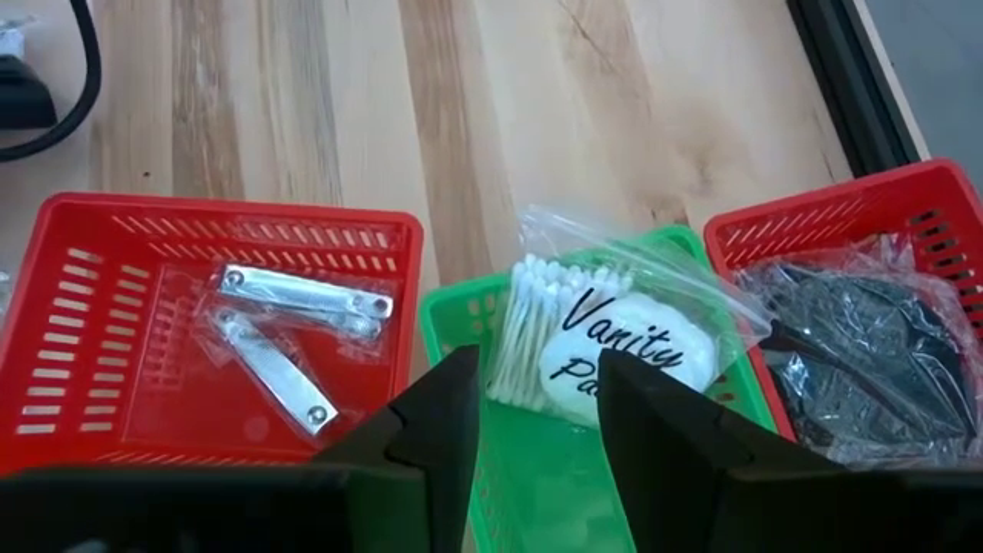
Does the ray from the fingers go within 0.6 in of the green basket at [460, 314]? no
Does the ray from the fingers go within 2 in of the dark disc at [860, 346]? no
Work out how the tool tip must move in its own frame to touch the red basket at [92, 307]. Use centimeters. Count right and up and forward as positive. (-18.4, -3.1, 9.9)
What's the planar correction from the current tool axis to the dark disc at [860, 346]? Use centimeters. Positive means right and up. (14.1, -4.1)
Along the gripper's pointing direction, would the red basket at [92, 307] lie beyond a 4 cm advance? yes
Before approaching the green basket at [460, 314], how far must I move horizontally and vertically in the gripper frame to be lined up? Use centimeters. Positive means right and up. (-2.4, -2.6)
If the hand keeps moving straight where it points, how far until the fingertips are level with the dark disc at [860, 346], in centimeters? 8.5
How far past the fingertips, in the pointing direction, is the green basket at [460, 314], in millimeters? 84
